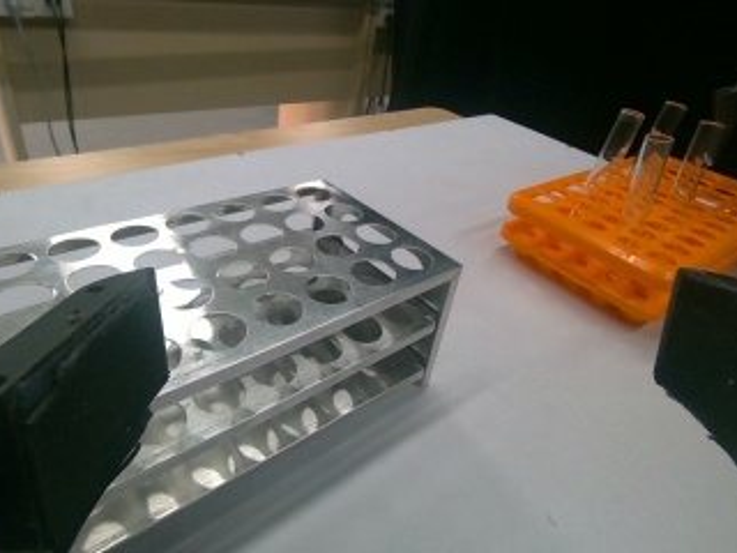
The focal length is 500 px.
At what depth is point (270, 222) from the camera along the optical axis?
0.229 m

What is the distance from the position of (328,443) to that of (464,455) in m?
0.062

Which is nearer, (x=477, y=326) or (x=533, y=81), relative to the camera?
(x=477, y=326)

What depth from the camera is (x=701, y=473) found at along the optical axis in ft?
0.785

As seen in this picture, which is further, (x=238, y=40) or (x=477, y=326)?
(x=238, y=40)

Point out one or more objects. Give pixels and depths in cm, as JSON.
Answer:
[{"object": "metal rack", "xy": [249, 277], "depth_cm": 19.2}, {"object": "orange rack", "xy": [606, 247], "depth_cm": 31.9}]

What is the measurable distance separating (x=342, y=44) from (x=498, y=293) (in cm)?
173.5

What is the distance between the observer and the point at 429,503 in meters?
0.206

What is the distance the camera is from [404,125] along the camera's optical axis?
68.0 centimetres

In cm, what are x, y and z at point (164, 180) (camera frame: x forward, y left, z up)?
(40.7, 16.8, 7.9)

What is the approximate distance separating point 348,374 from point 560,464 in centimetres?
11.1

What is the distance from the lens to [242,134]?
576mm

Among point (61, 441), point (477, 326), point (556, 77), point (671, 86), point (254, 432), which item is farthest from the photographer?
point (556, 77)

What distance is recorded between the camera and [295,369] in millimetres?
187

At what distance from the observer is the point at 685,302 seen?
0.087m

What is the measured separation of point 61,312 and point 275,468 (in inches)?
6.18

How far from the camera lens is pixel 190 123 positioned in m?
2.244

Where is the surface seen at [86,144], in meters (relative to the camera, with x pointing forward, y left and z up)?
(2.043, 1.176, 0.552)
